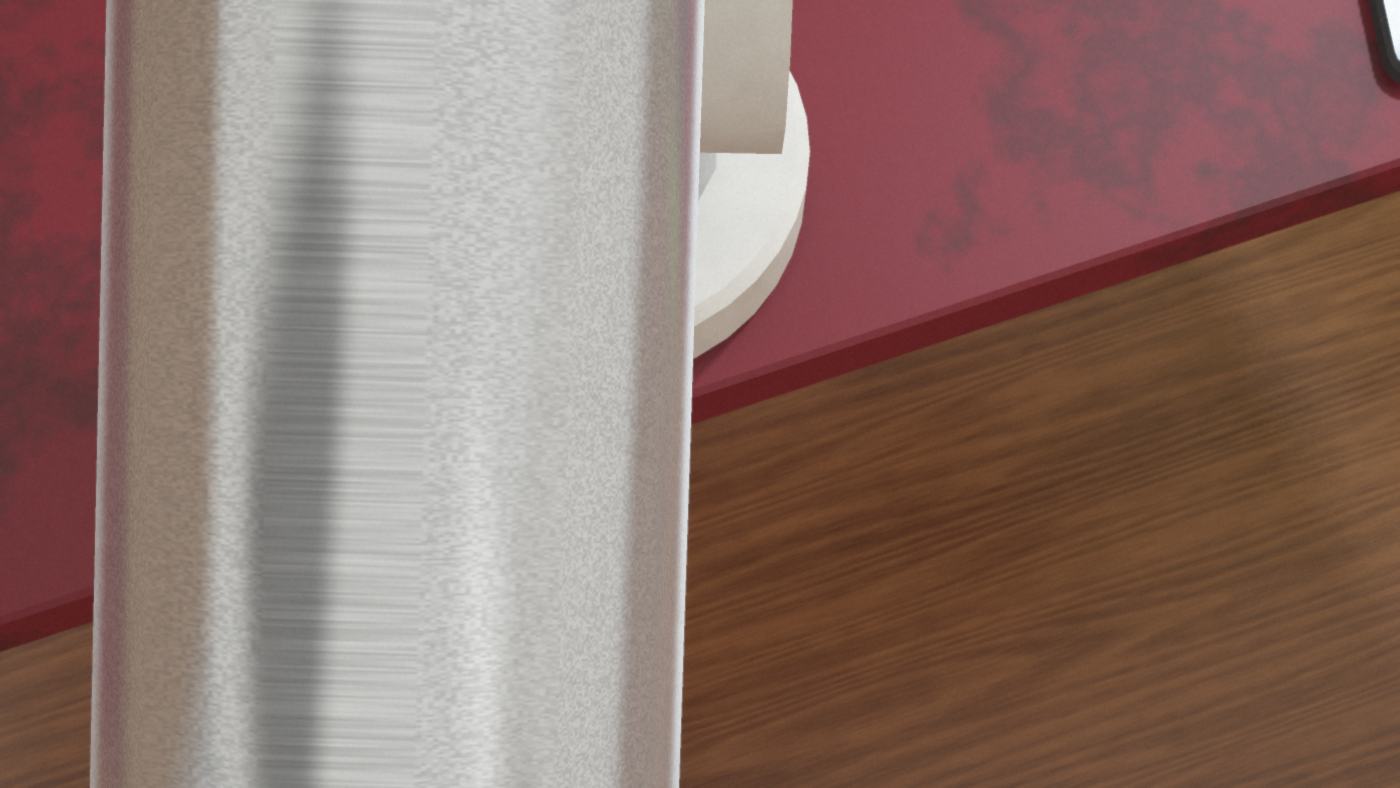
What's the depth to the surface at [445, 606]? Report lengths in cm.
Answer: 19.7
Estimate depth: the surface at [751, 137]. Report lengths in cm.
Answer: 41.1
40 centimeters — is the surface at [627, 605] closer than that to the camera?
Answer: Yes
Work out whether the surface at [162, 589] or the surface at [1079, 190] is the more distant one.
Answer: surface at [1079, 190]
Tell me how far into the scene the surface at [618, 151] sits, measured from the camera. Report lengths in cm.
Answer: 20.8
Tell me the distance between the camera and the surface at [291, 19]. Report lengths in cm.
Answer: 19.3
